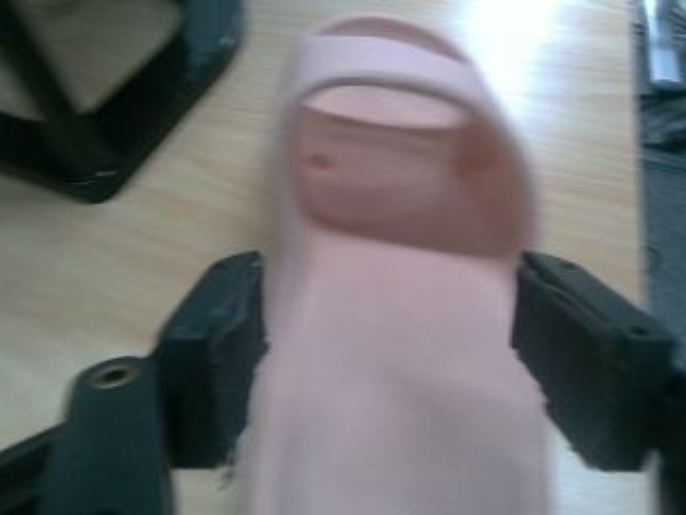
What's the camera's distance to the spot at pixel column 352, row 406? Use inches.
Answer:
The camera is separated from the spot at pixel column 352, row 406 by 6.3 inches.
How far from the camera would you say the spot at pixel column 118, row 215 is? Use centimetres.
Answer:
From the lens, the spot at pixel column 118, row 215 is about 21.0 centimetres away.
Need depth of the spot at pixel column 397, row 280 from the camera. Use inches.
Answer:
The range from the camera to the spot at pixel column 397, row 280 is 7.4 inches.
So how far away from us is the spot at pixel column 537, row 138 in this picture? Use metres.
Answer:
The range from the camera to the spot at pixel column 537, row 138 is 0.239 metres.
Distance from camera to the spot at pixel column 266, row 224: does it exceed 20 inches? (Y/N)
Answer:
N
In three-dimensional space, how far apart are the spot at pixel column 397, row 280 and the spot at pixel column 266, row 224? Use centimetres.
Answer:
distance from the spot at pixel column 397, row 280 to the spot at pixel column 266, row 224 is roughly 6.4 centimetres
